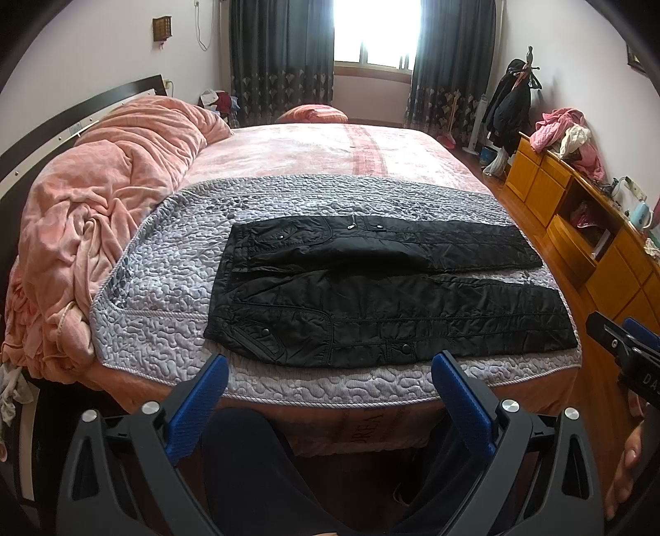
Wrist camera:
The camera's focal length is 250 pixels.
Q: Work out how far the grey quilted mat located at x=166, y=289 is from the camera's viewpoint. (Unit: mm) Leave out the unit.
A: 514
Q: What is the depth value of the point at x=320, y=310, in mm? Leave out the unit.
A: 494
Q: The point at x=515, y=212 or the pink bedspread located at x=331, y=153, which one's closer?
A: pink bedspread located at x=331, y=153
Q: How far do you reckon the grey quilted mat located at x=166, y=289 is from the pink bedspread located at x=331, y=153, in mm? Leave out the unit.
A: 926
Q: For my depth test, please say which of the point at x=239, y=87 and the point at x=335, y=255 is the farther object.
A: point at x=239, y=87
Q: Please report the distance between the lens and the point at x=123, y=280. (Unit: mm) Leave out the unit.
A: 504
